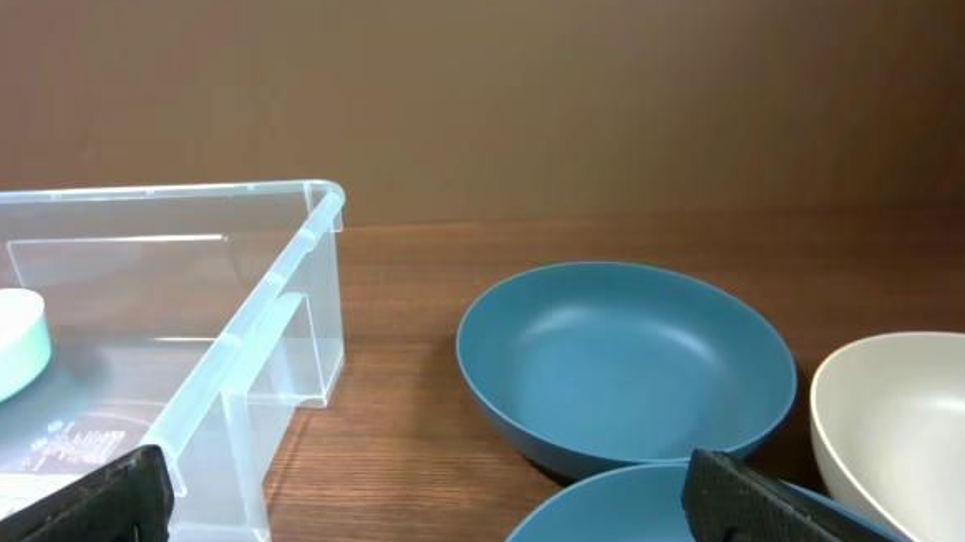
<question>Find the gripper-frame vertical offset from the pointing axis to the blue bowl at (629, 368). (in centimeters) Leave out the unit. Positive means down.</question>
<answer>14.7</answer>
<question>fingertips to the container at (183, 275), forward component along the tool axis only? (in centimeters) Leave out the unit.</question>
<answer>30.5</answer>
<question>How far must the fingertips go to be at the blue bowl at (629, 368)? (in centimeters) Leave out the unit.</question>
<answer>31.9</answer>
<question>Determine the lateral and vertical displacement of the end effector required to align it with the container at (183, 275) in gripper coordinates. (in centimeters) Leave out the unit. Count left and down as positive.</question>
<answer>20.2, 10.1</answer>
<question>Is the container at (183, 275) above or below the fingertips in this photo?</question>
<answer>above</answer>
